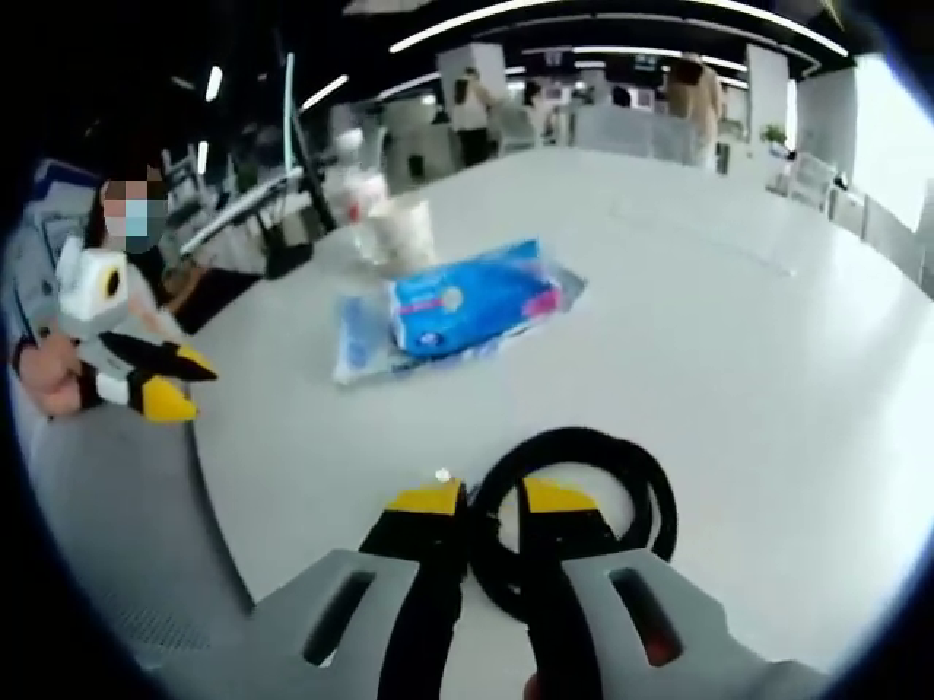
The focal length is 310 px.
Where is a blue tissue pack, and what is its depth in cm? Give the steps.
Location: (453, 306)
Edge pixels: (391, 327), (549, 277)
Apparent span = √((549 − 391)² + (327 − 277)²) = 166 px
Physical span ≈ 13.3 cm
Distance = focal length × physical span ÷ apparent span = 310 × 13.3 ÷ 166 = 24.8 cm
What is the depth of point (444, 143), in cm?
315.4
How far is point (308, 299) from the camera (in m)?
0.348
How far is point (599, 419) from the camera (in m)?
0.176
